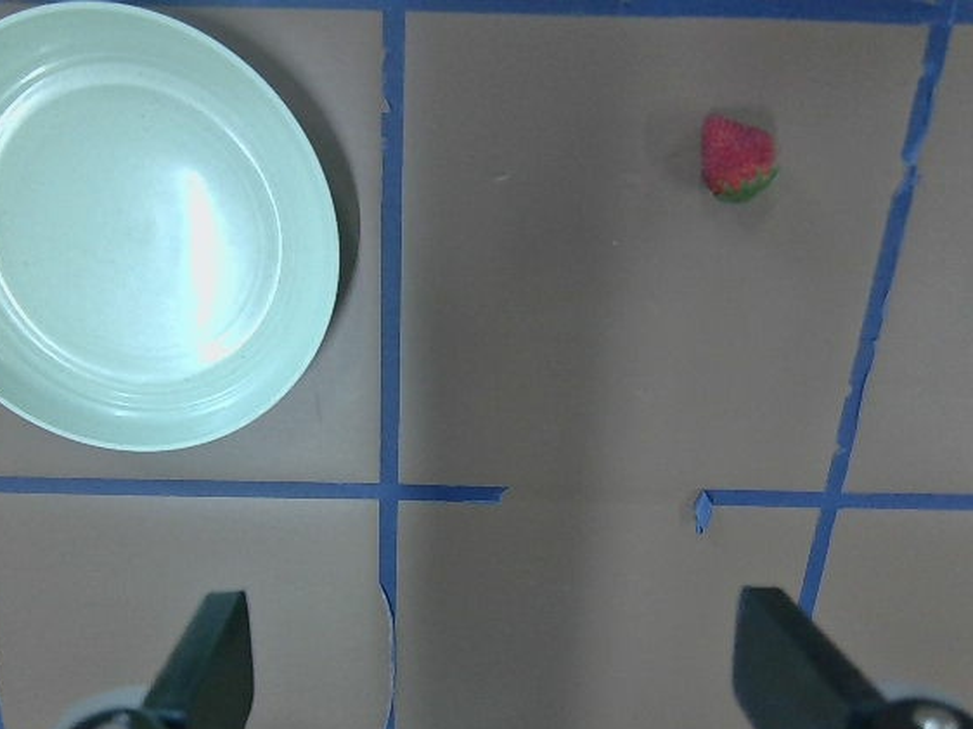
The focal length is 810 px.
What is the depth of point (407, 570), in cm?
45.4
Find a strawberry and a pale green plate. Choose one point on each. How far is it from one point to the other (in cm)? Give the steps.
Strawberry: pixel (736, 151), depth: about 34.9 cm
Pale green plate: pixel (116, 229), depth: about 37.9 cm
Gap across the image: about 28.0 cm
Depth gap = 37.9 - 34.9 = 3.0 cm
Distance = sqrt(gap across the image^2 + depth gap^2) = sqrt(28.0^2 + 3.0^2) = 28.2 cm
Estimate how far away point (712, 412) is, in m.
0.418
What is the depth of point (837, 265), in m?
0.391
